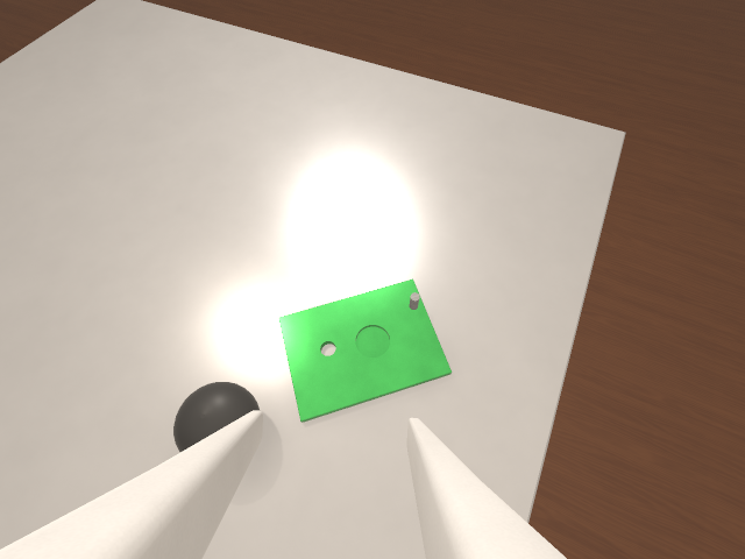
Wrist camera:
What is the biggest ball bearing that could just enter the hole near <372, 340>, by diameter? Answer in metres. about 0.034 m
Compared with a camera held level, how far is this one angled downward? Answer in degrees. about 61 degrees
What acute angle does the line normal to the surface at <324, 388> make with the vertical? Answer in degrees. about 0 degrees
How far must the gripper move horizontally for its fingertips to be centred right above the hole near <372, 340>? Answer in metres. about 0.108 m
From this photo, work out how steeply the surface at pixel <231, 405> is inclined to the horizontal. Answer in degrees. about 37 degrees
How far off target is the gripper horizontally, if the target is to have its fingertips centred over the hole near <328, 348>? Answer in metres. about 0.105 m
